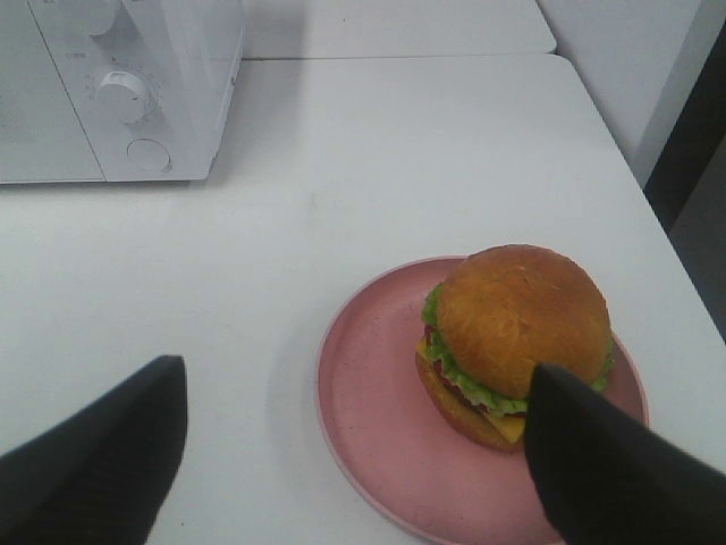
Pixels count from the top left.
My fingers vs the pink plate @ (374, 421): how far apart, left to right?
1.1 cm to the right.
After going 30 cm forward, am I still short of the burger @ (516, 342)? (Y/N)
N.
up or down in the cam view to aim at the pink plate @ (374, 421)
Shift down.
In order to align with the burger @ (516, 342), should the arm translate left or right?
The answer is right.
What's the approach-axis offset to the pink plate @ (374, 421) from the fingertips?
20.4 cm forward.
